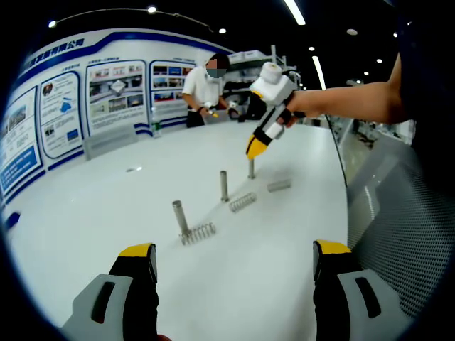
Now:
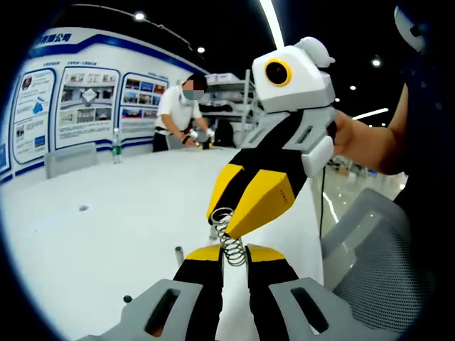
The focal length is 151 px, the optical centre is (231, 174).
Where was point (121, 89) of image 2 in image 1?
[149, 76]
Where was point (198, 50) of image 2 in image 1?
[219, 31]
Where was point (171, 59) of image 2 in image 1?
[193, 42]
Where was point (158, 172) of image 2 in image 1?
[198, 140]
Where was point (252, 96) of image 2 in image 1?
hidden
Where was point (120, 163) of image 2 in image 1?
[160, 137]
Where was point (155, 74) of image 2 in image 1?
[180, 59]
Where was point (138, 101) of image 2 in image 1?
[168, 85]
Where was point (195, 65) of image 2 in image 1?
[218, 45]
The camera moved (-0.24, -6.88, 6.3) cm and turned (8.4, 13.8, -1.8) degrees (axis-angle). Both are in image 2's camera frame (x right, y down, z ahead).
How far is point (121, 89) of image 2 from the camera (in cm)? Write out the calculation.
In image 1: (149, 76)
Lens distortion: too large to triangulate
Depth ≈ 146.5 cm
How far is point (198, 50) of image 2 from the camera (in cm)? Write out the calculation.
In image 1: (219, 31)
Lens distortion: too large to triangulate
Depth ≈ 236.9 cm
